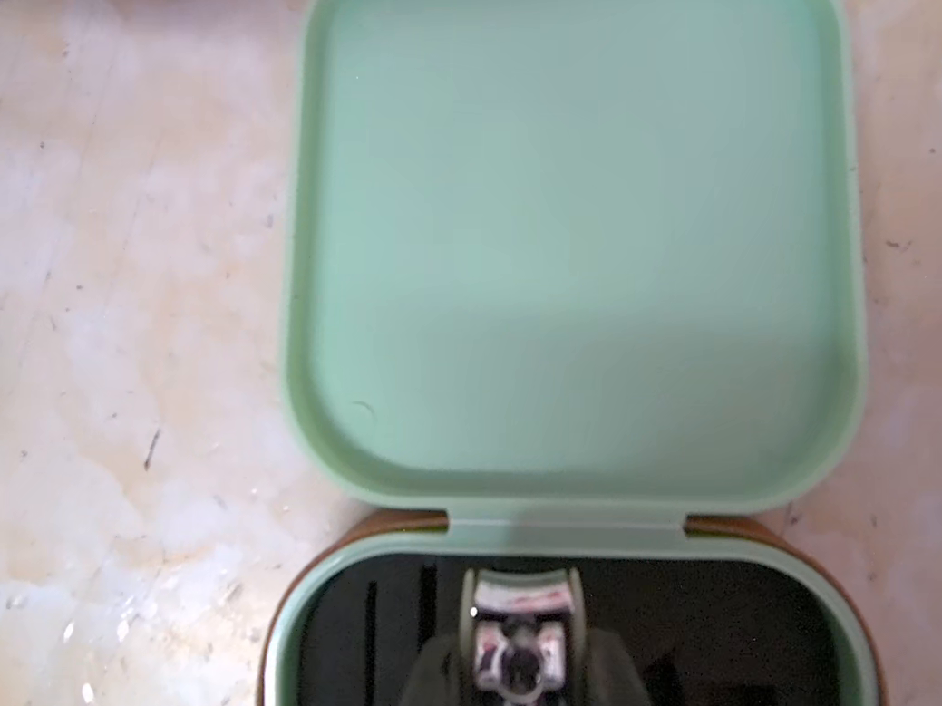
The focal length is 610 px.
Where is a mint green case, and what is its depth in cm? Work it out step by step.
Position in the image: (575, 359)
Edges: (284, 367), (865, 361)
Size in pixels = √((865 - 284)² + (367 - 361)²) = 581 px
Physical size ≈ 12.2 cm
Distance = focal length × physical size / size in pixels = 610 × 12.2 / 581 = 12.8 cm
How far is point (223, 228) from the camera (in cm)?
13.4
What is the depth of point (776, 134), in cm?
13.0
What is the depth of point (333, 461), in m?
0.128
